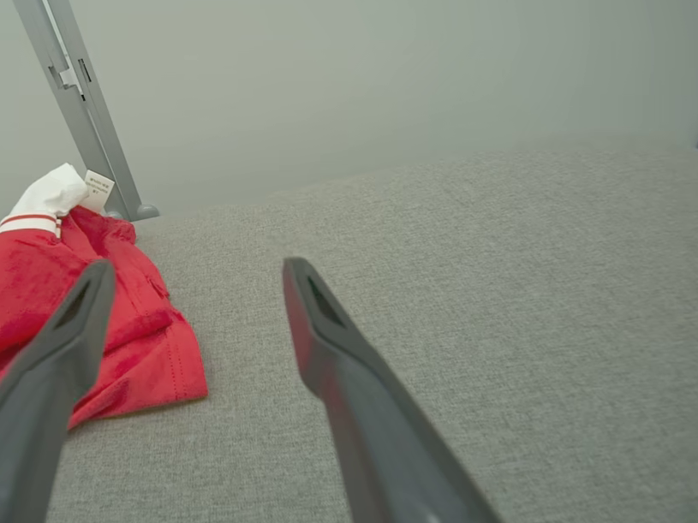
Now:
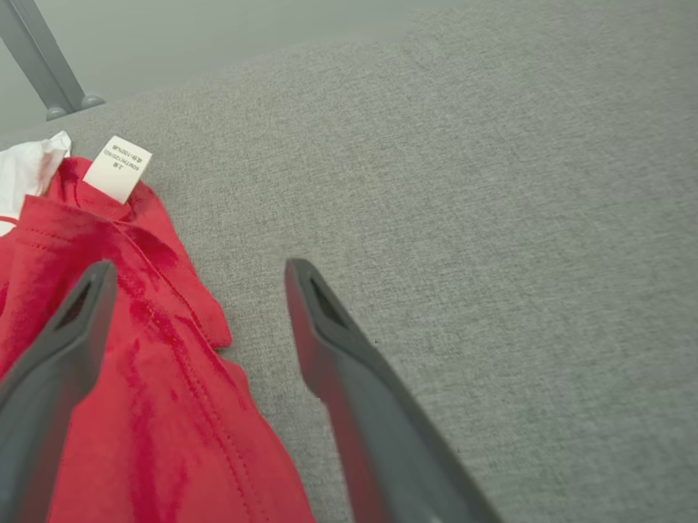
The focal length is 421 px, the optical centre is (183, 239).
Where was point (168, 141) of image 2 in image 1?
[249, 247]
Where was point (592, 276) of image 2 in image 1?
[628, 372]
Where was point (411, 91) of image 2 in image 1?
[456, 222]
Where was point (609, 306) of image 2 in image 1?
[646, 396]
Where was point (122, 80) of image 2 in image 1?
[175, 192]
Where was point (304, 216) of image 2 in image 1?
[382, 315]
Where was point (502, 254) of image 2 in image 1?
[554, 353]
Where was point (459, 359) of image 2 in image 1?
[532, 434]
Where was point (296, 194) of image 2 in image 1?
[372, 297]
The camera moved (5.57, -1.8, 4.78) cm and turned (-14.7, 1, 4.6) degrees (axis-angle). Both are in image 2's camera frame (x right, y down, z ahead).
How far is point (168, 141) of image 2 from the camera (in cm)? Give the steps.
Match in image 1: (249, 247)
Lens distortion: small
With the camera's turn undone = (249, 247) rotated by (14.7, -1, -4.6) degrees = (239, 132)
Parallax in x = 239 - 168 = 71 px
Pixels from centre = 239 - 183 = 56 px
Depth = (focal length × move right - pixels from centre × move ahead) / parallax = (421 × 5.57 - 56 × 4.78) / 71 = (2344.97 - 267.68) / 71 = 2077.29 / 71 = 29.3 cm
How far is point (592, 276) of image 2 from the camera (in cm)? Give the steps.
Match in image 1: (628, 372)
Lens distortion: too large to triangulate
Estimated depth ≈ 15.3 cm
